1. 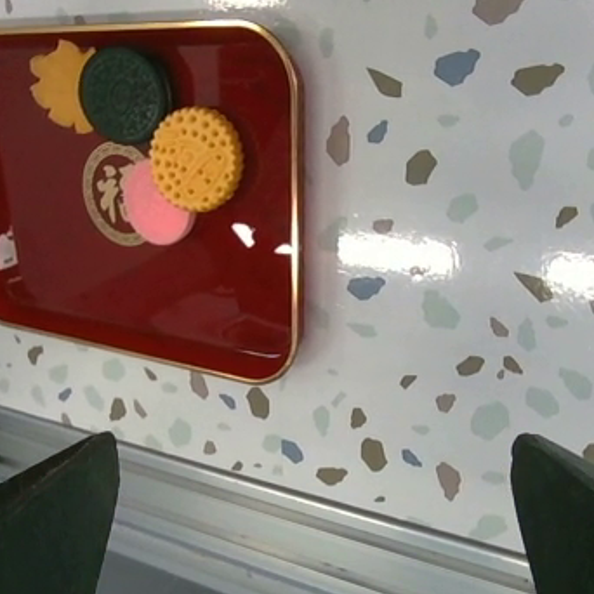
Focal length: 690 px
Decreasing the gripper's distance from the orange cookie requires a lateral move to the left.
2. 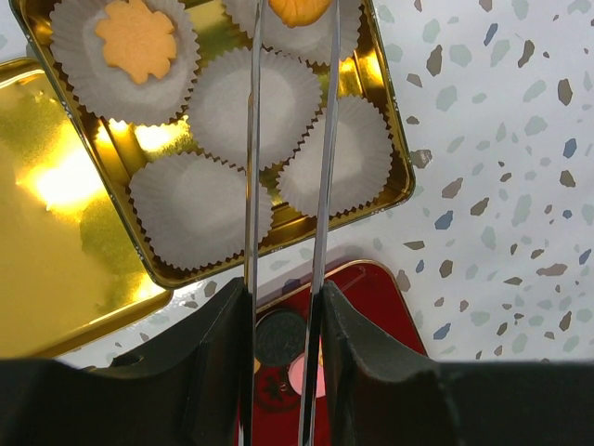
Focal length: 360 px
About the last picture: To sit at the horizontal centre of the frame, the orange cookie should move right.
